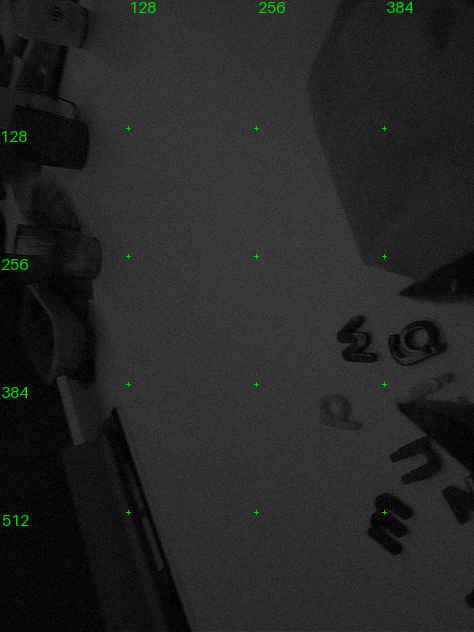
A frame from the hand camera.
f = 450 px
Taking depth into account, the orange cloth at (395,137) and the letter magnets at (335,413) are 7.3 inches apart.
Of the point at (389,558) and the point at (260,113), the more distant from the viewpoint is the point at (260,113).
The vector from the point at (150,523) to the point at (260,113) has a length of 18.5 inches.
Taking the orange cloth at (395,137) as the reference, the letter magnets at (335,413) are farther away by 2.3 inches.
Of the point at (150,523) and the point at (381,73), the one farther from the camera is the point at (150,523).
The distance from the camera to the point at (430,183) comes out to 9.8 inches.
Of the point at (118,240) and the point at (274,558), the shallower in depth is the point at (274,558).
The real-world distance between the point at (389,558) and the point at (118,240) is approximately 18.6 inches.
